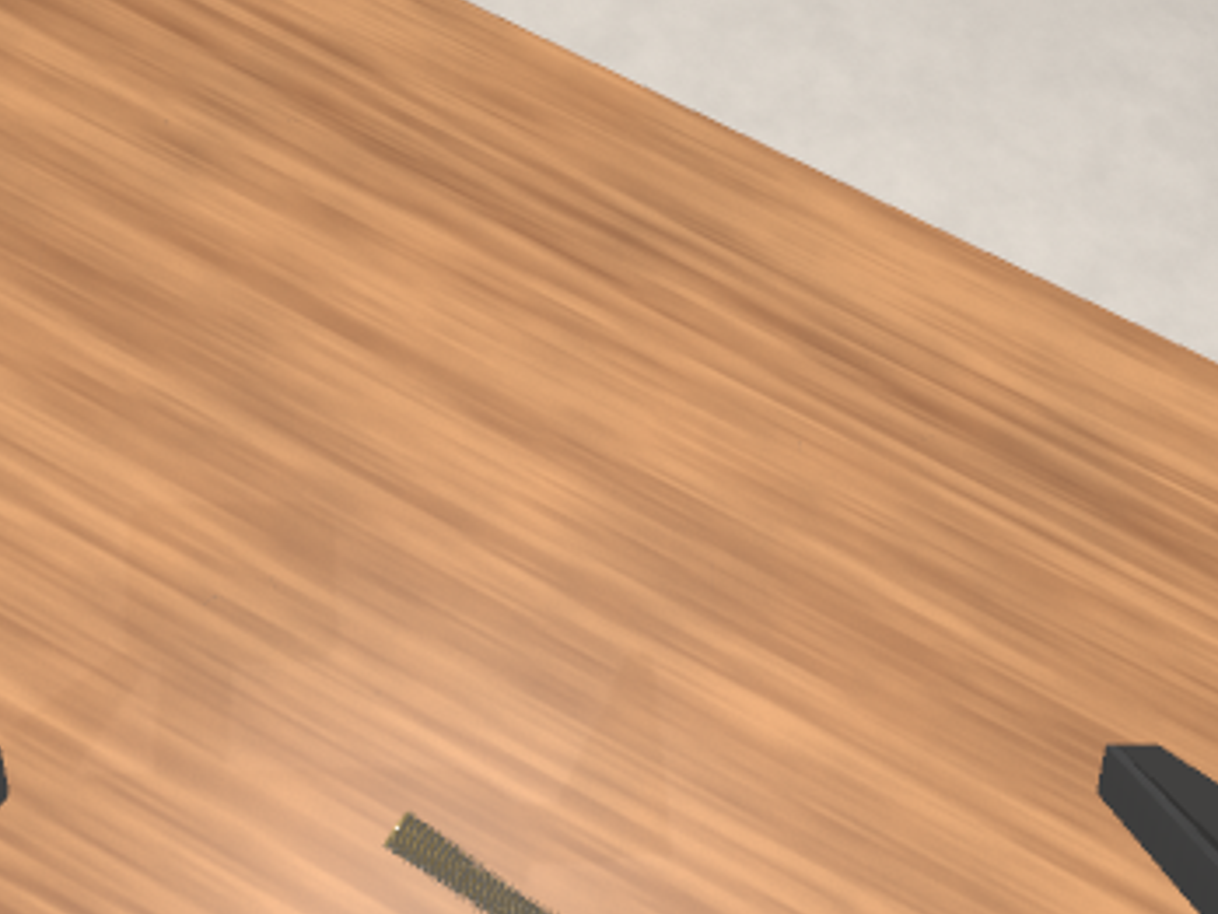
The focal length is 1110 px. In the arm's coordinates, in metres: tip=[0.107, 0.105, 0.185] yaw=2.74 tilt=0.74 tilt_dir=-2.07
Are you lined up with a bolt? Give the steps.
Bolt: pixel (512, 912)
Where the gripper would land if it went straight down: (499, 893)
Gap right in the picture ~ 0.003 m
Gap up in the picture ~ -0.004 m
Picture right, in the arm's axes = (cos(yaw), sin(yaw)) = (cos(2.74), sin(2.74)) = (-0.920, 0.391)
Picture up, in the arm's axes = (-sin(yaw), cos(yaw)) = (-0.391, -0.920)
Move = gap right * picture right + gap up * picture up = 0.003 * (-0.920, 0.391) + (-0.004) * (-0.391, -0.920) = (-0.001, 0.005) m
Goal = tip + move = (0.107, 0.105) + (-0.001, 0.005) = (0.106, 0.110) m
Distance to move = sqrt((-0.001)**2 + 0.005**2) = 0.005 m
Lined up (within 0.02 m)? 0.005 < 0.02, so yes
